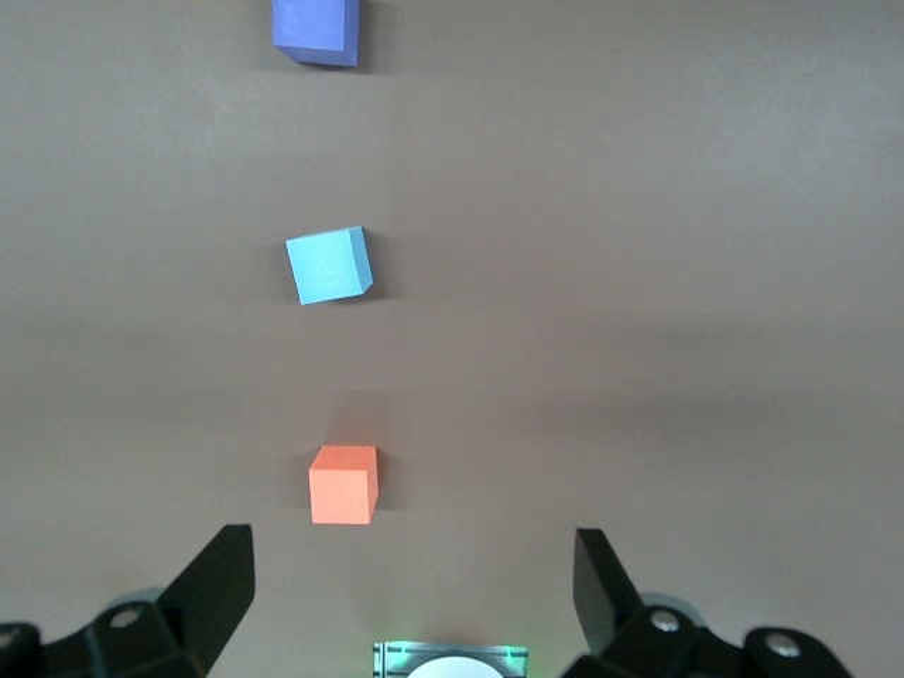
In this image, the orange block at x=343, y=469 sits on the gripper's left.
For a straight-on approach to the blue block at x=331, y=267, shift the end effector four inches to the left and three inches up.
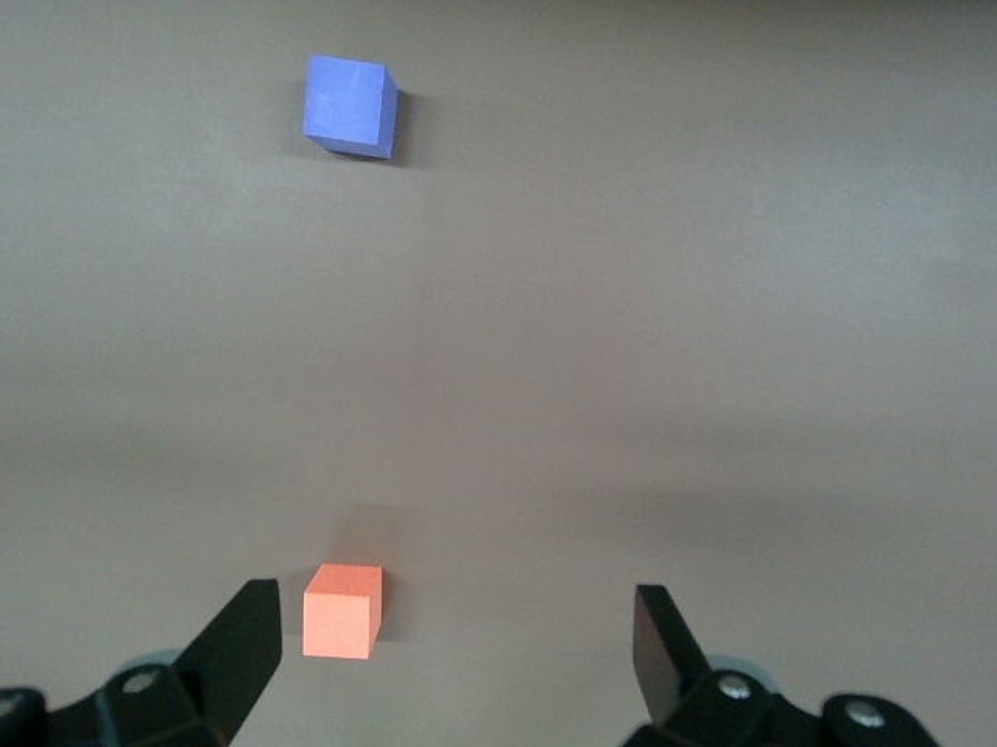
In this image, the blue block sits on the gripper's left.
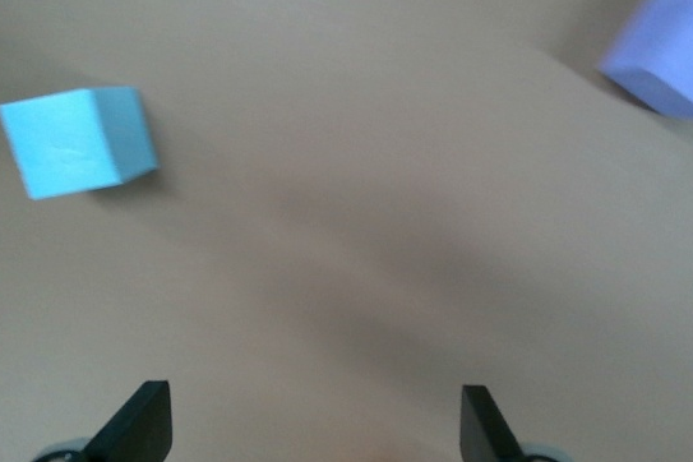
In this image, the blue block at x=78, y=141 sits on the gripper's left.
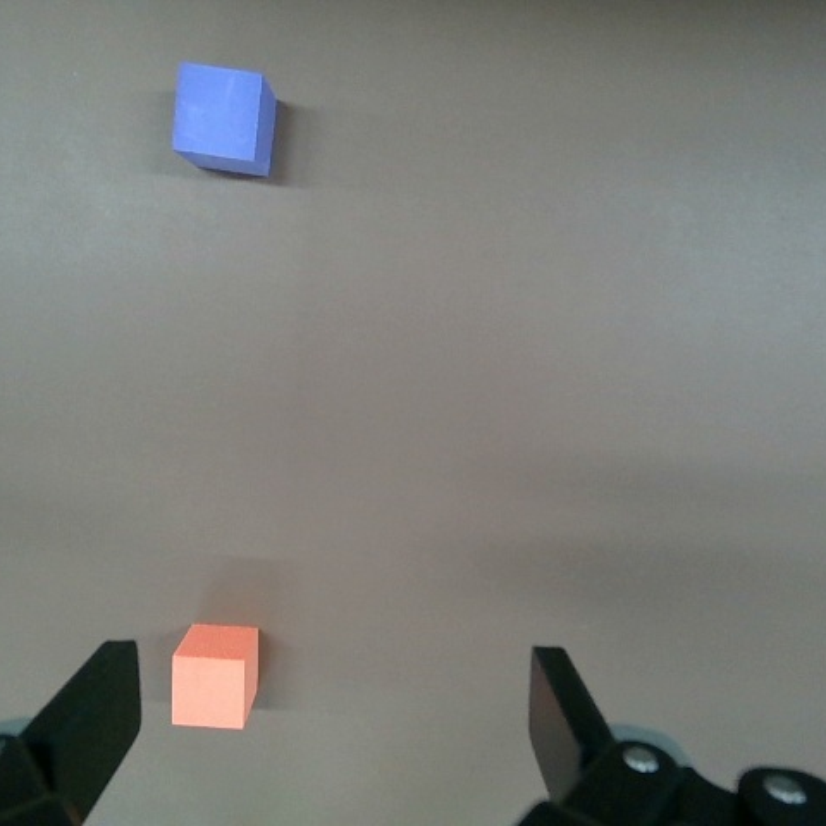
In this image, the blue block at x=226, y=107 sits on the gripper's left.
